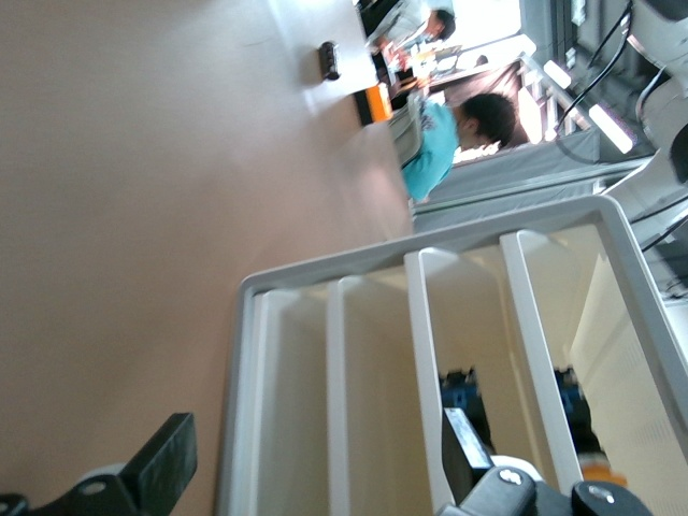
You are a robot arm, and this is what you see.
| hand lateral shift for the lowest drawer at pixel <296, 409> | 3.5 centimeters left |
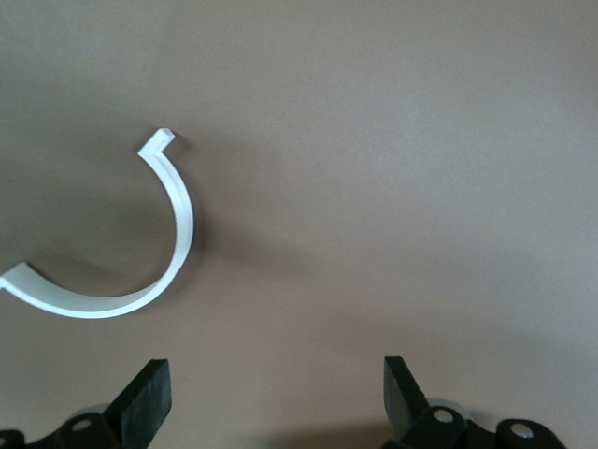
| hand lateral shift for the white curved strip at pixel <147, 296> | 12.0 centimeters left |
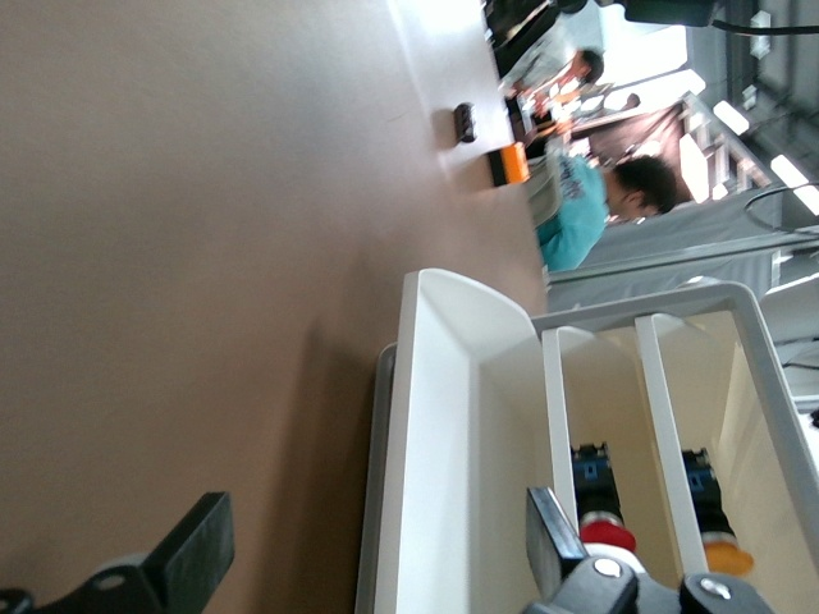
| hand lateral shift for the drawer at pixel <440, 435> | 2.9 centimeters right |
